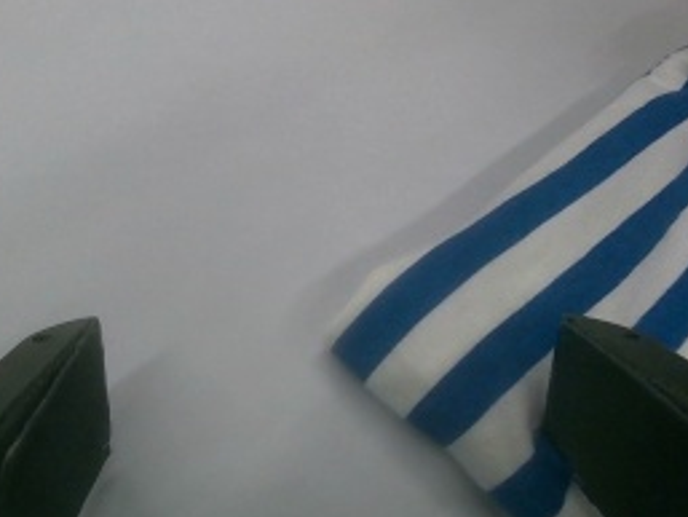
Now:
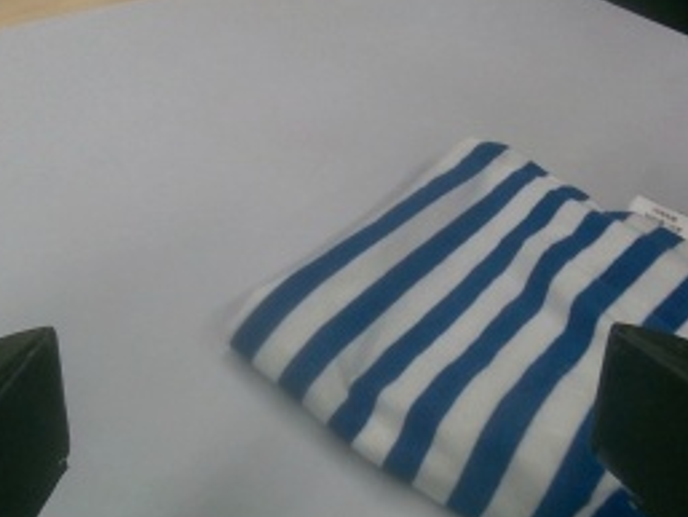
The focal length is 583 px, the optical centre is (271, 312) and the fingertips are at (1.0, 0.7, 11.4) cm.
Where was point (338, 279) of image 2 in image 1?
[510, 260]
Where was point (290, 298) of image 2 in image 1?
[431, 288]
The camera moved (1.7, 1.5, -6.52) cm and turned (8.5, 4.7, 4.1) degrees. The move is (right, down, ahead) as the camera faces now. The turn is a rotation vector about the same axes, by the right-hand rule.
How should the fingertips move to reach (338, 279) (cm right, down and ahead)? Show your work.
Same point in image 1: (510, 260)
Lens distortion: small
Corrected for the turn = (510, 260) rotated by (-8.5, -4.7, -4.1) degrees = (454, 332)
Shift in x = 454 - 338 = 116 px
Pixels from centre = 454 - 271 = 183 px
Depth = (focal length * move right - pixels from centre * move ahead) / shift = (583 * 1.7 - 183 * (-6.52)) / 116 = (991.1 - (-1193.16)) / 116 = 2184.26 / 116 = 18.8 cm
Right of the camera = (x - centre x) * depth / focal length = (338 - 271) * 18.8 / 583 = 2.2 cm
Down from the camera = (y - centre y) * depth / focal length = (279 - 312) * 18.8 / 583 = -1.1 cm
Offset = (right, down, depth) - fingertips = (2.2, -1.1, 18.8) - (1.0, 0.7, 11.4) = (1.2, -1.8, 7.4) cm
If I closed now, would that point be between the fingertips? no
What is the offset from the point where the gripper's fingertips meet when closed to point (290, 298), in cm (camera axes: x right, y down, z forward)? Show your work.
Same point in image 1: (431, 288)
Lens distortion: small
Corrected for the turn = (431, 288) rotated by (-8.5, -4.7, -4.1) degrees = (382, 365)
Shift in x = 382 - 290 = 92 px
Pixels from centre = 382 - 271 = 111 px
Depth = (focal length * move right - pixels from centre * move ahead) / shift = (583 * 1.7 - 111 * (-6.52)) / 92 = (991.1 - (-723.72)) / 92 = 1714.82 / 92 = 18.6 cm
Right of the camera = (x - centre x) * depth / focal length = (290 - 271) * 18.6 / 583 = 0.6 cm
Down from the camera = (y - centre y) * depth / focal length = (298 - 312) * 18.6 / 583 = -0.4 cm
Offset = (right, down, depth) - fingertips = (0.6, -0.4, 18.6) - (1.0, 0.7, 11.4) = (-0.4, -1.1, 7.2) cm
If I closed now, would that point be between the fingertips? no
